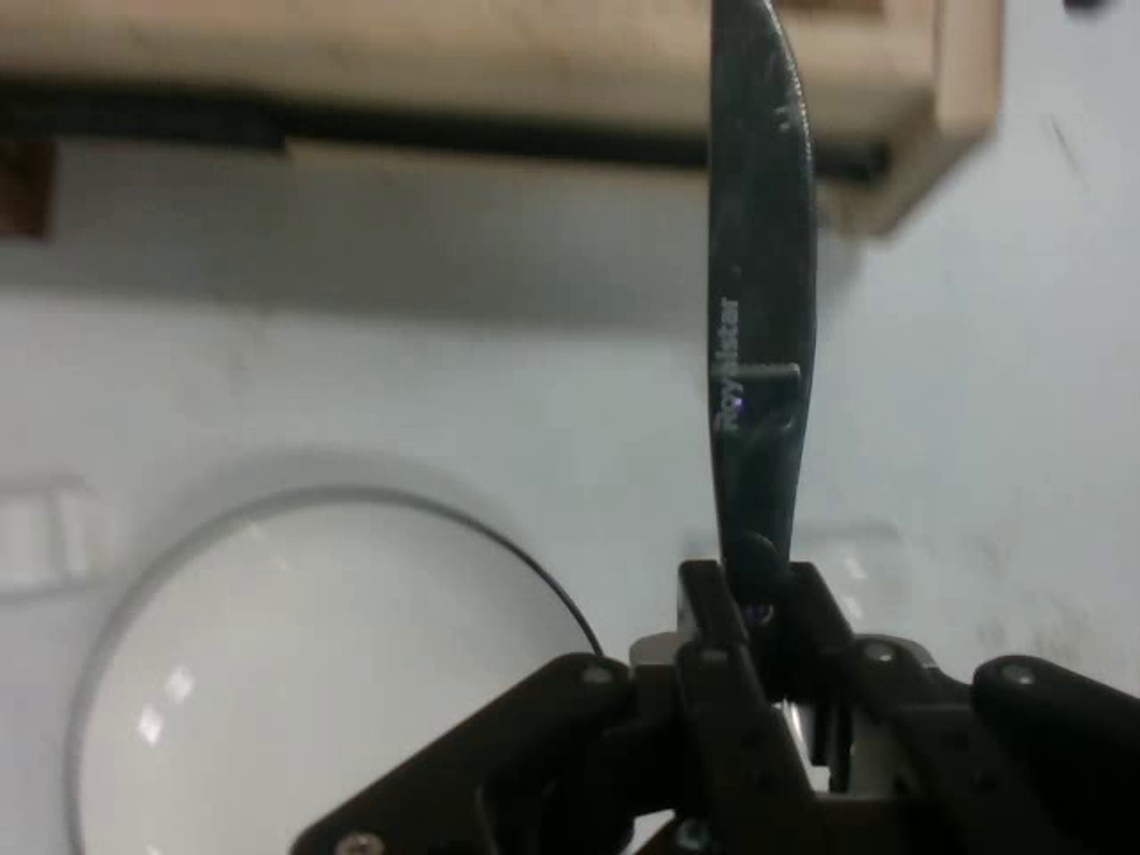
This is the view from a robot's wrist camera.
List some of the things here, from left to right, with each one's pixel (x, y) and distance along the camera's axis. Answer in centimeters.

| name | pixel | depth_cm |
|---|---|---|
| white plate | [282, 659] | 38.1 |
| wooden box | [896, 91] | 27.9 |

